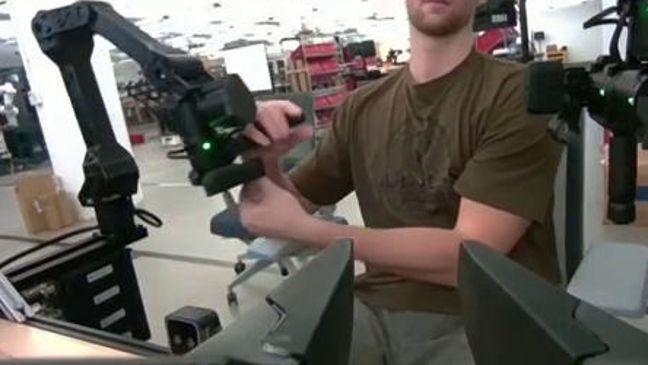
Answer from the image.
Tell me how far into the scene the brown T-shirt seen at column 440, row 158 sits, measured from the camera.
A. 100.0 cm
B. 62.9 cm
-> B.
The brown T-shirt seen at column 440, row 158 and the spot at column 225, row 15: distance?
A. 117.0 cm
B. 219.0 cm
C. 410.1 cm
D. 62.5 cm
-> C.
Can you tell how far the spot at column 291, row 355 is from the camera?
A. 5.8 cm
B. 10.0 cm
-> A.
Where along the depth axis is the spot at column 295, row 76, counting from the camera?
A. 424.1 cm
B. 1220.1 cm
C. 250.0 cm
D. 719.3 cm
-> A.
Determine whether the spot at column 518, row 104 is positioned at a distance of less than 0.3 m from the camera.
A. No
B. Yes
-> A.
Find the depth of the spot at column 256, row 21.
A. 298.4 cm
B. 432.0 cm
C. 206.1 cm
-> B.
